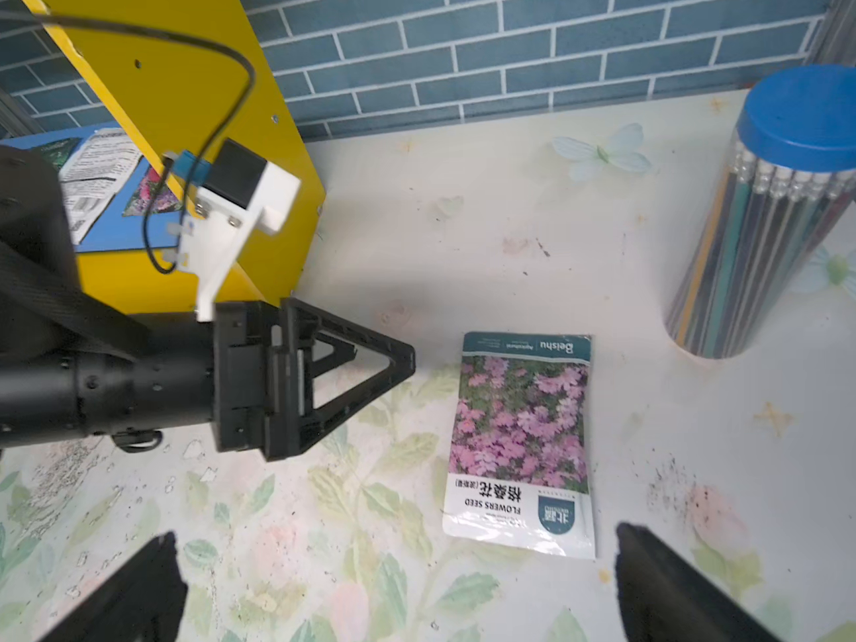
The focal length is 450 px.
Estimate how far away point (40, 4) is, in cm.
25.5
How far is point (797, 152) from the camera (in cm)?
23.2
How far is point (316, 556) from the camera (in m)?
0.37
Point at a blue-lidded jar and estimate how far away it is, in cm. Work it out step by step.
Pixel: (823, 120)
Endpoints: (727, 170), (822, 239)
Size in pixels = √((822 - 727)² + (239 - 170)²) = 117 px
Physical size ≈ 6.6 cm
Depth = focal length × physical size / size in pixels = 450 × 6.6 / 117 = 25.4 cm
